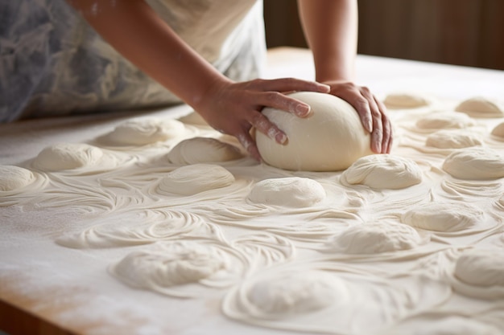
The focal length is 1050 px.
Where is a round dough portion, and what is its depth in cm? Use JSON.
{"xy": [316, 136], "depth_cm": 144.1}
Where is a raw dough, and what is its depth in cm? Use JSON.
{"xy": [169, 266], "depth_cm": 116.1}
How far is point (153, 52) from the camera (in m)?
1.546
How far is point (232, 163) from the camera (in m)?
1.516
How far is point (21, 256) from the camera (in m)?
1.223
